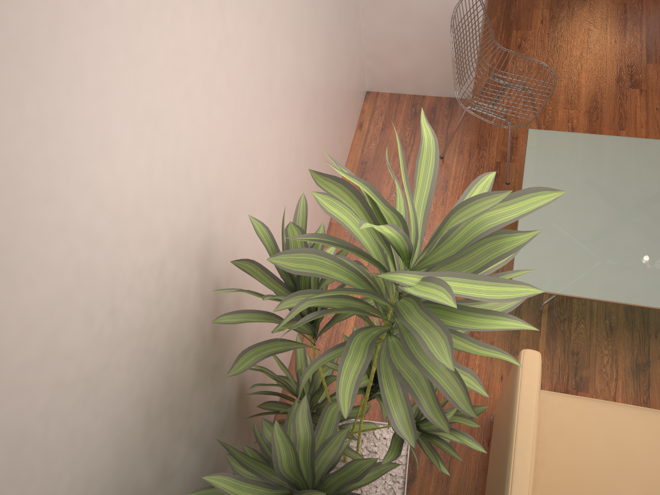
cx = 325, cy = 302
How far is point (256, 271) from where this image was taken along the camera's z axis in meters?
1.69

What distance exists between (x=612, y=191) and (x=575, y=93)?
4.49ft

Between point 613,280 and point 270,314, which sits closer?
point 270,314

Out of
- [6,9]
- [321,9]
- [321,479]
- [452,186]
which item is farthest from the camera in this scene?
[452,186]

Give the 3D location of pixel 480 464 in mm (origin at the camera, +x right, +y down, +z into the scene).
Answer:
(735, 768, 2705)

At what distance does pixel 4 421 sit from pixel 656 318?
2.96 metres

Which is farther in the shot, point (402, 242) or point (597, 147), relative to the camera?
point (597, 147)

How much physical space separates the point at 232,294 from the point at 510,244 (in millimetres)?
1234

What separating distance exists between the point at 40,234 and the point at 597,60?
3889 mm

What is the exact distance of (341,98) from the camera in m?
3.29

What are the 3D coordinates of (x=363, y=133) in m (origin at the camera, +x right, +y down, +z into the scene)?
(0.25, -1.12, 3.76)

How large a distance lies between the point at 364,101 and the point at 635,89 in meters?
1.74

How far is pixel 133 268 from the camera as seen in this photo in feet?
4.76

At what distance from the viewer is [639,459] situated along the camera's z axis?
2.23 meters

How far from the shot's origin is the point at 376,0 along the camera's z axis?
131 inches

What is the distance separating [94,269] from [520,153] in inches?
116

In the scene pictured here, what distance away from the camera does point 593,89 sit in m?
3.69

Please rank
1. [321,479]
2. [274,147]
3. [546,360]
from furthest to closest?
1. [546,360]
2. [274,147]
3. [321,479]

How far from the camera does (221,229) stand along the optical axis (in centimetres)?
194

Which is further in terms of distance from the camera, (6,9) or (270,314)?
(270,314)

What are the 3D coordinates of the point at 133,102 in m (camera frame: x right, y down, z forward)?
(-0.45, -0.47, 1.34)

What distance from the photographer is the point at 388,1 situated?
10.9 feet

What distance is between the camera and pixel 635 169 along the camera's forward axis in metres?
2.70
